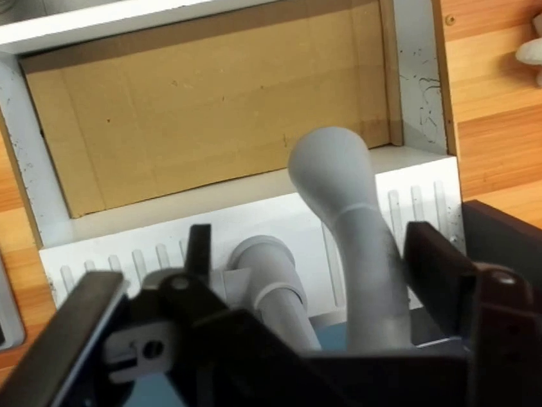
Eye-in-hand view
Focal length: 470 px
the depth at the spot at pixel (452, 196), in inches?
15.1 inches, roughly.

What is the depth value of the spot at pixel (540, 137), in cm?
That's 37.9 centimetres.

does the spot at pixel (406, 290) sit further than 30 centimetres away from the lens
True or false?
False

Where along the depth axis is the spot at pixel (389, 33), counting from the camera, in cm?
Close to 43.1 centimetres.

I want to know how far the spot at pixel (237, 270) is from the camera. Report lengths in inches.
13.4 inches.

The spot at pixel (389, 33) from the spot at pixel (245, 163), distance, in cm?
approx 17.7 centimetres

